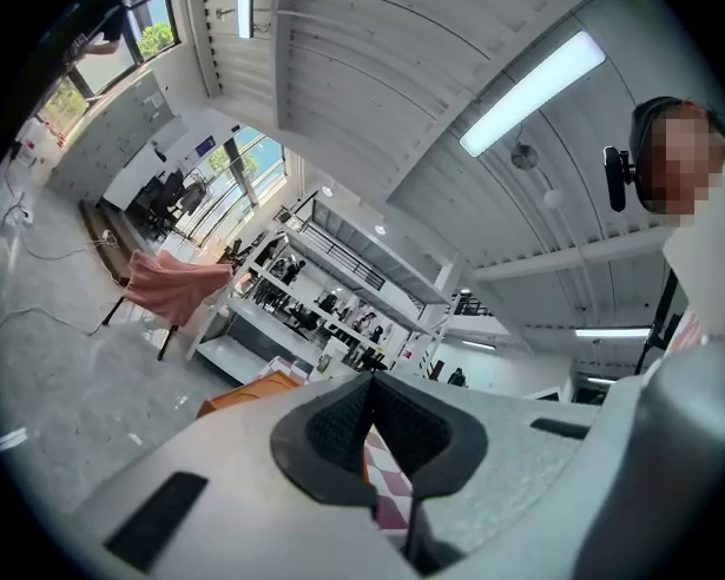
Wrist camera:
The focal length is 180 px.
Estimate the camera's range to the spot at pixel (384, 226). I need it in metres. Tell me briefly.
7.51 m from the camera.

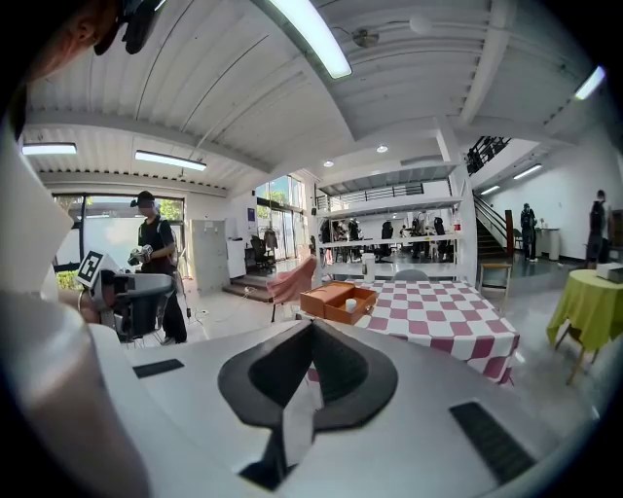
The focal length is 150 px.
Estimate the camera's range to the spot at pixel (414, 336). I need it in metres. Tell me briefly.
0.35 m from the camera.

